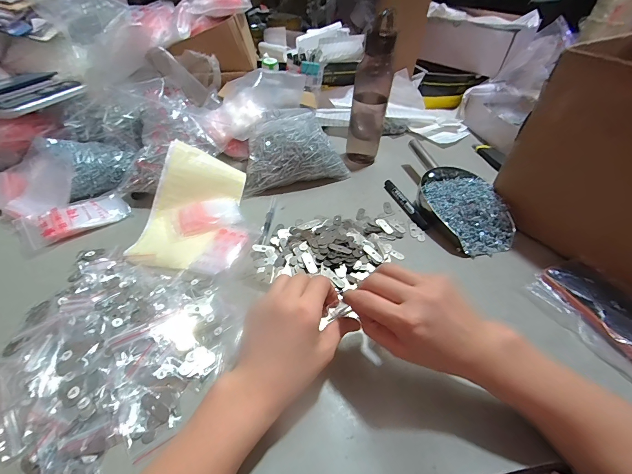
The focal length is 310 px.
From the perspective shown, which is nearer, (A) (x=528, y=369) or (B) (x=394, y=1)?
(A) (x=528, y=369)

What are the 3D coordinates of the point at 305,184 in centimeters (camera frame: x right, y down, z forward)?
(-2.1, -9.9, 59.2)

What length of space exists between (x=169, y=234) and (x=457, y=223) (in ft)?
1.442

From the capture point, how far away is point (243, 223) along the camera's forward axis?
1.625 feet

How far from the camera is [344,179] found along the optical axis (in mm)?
613

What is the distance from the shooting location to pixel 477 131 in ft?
2.595

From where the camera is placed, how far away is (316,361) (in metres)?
0.270

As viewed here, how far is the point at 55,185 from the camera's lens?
0.472m

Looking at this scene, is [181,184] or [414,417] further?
[181,184]

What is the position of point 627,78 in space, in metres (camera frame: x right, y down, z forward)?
(0.350, -0.179, 0.371)

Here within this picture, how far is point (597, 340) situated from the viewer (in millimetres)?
375

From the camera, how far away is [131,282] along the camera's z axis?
0.379 meters

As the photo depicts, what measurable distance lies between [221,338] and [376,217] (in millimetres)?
315

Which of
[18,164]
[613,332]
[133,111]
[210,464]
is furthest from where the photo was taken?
[133,111]

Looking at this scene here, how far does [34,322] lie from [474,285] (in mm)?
547

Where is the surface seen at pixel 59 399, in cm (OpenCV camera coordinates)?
(-23.5, 14.8, 27.5)

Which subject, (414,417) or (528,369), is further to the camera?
(414,417)

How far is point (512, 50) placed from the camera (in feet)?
2.618

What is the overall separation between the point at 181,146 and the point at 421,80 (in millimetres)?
638

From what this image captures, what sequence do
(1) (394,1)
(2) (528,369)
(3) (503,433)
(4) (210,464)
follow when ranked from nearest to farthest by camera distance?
(4) (210,464), (2) (528,369), (3) (503,433), (1) (394,1)

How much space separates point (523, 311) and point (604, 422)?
16.3 centimetres

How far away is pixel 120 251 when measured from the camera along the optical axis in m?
0.432

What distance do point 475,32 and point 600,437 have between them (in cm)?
88.0
